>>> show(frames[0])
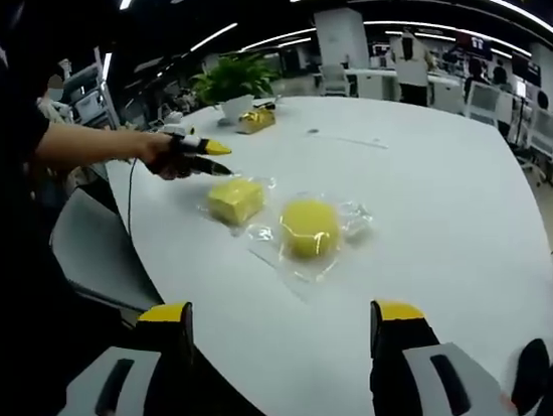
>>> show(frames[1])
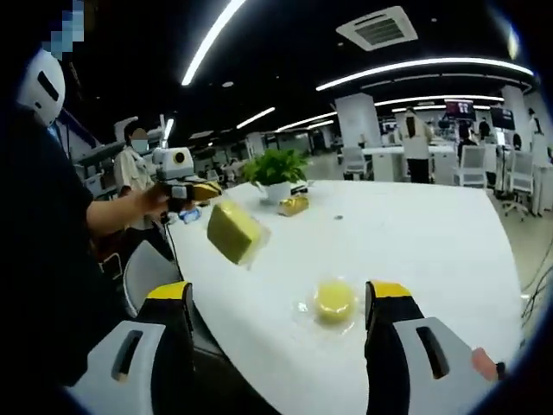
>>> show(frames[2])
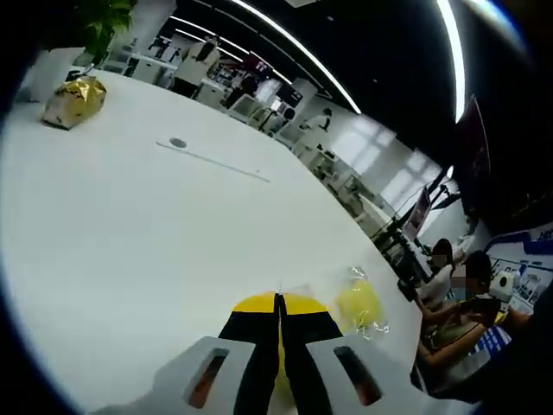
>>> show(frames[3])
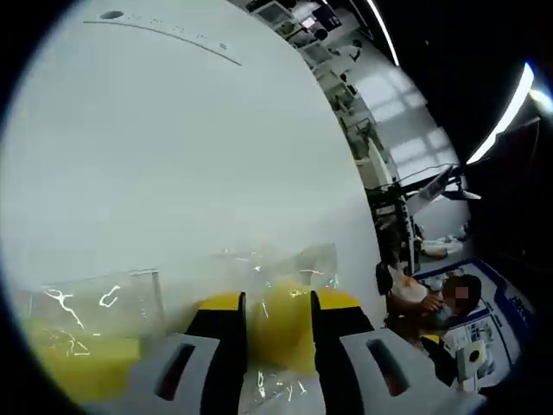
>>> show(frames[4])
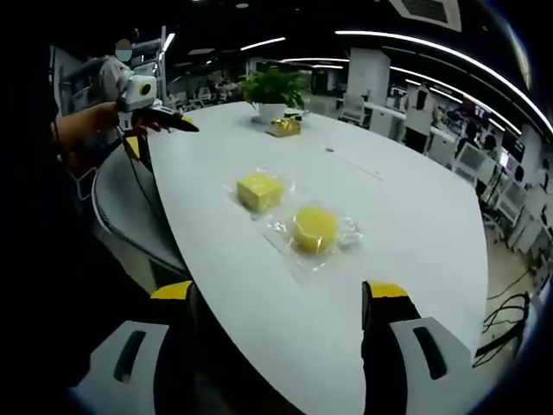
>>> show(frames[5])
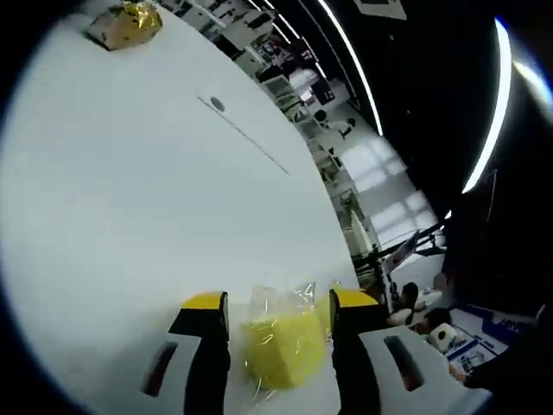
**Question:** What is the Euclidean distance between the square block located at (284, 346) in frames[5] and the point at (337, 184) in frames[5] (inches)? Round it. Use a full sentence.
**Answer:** distance from the square block located at (284, 346) in frames[5] to the point at (337, 184) in frames[5] is roughly 197 inches

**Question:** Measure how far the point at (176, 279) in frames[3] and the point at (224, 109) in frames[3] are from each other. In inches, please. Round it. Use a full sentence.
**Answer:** The distance of the point at (176, 279) in frames[3] from the point at (224, 109) in frames[3] is about 6 inches.

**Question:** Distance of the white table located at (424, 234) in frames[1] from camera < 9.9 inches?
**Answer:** No

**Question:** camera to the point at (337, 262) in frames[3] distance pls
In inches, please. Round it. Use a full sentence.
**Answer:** The image puts the point at (337, 262) in frames[3] at a depth of 10 inches.

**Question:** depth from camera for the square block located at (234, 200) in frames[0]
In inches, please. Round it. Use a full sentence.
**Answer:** Along the camera's viewing axis, the square block located at (234, 200) in frames[0] is 14 inches out.

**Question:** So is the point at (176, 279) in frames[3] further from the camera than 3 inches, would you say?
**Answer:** Yes

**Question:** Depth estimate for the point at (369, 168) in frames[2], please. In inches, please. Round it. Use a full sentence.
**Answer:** Looking through the camera, the point at (369, 168) in frames[2] is about 176 inches away.

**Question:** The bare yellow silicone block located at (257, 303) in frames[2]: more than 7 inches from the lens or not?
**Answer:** No

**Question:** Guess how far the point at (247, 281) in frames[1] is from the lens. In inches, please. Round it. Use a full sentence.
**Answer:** Along the camera's viewing axis, the point at (247, 281) in frames[1] is 18 inches out.

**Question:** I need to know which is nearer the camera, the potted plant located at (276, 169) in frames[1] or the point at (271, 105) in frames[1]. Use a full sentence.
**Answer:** Measured from the camera, the closer of the potted plant located at (276, 169) in frames[1] and the point at (271, 105) in frames[1] is the potted plant located at (276, 169) in frames[1].

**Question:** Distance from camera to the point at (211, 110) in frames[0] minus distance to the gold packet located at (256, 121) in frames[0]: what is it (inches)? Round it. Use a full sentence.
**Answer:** The difference in camera distance, the point at (211, 110) in frames[0] minus the gold packet located at (256, 121) in frames[0], is 36 inches.

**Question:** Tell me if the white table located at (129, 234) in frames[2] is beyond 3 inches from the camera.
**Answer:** Yes

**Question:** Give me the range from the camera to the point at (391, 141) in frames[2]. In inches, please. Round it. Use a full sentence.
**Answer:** The distance from the camera to the point at (391, 141) in frames[2] is 163 inches.

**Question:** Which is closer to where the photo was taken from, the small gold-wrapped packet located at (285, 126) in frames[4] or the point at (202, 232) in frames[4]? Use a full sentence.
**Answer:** Checking the small gold-wrapped packet located at (285, 126) in frames[4] against the point at (202, 232) in frames[4], the one with less depth is the point at (202, 232) in frames[4].

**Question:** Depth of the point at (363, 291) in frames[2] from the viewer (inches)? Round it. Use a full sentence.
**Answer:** The distance from the camera to the point at (363, 291) in frames[2] is 9 inches.

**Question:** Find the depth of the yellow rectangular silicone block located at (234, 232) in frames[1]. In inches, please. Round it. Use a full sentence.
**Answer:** The scene depth at the yellow rectangular silicone block located at (234, 232) in frames[1] is 10 inches.

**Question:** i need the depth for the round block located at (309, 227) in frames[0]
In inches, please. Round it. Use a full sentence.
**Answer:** The camera is separated from the round block located at (309, 227) in frames[0] by 10 inches.

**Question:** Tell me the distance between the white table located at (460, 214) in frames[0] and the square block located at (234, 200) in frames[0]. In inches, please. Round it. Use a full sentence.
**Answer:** The straight-line distance between the white table located at (460, 214) in frames[0] and the square block located at (234, 200) in frames[0] is 15 inches.

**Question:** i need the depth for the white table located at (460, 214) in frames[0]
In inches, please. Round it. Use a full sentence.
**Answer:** Measured from the camera, the white table located at (460, 214) in frames[0] is 10 inches away.

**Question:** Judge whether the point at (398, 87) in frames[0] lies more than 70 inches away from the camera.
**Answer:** Yes

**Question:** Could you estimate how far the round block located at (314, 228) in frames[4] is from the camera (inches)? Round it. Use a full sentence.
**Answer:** The camera is separated from the round block located at (314, 228) in frames[4] by 12 inches.

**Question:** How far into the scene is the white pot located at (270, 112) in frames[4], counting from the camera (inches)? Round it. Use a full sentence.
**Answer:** The camera's distance to the white pot located at (270, 112) in frames[4] comes out to 34 inches.

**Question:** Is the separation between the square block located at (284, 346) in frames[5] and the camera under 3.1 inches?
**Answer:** No

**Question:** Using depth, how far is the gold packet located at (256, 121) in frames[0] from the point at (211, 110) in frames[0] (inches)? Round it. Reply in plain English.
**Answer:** Straight-line distance, the gold packet located at (256, 121) in frames[0] to the point at (211, 110) in frames[0]: 46 inches.

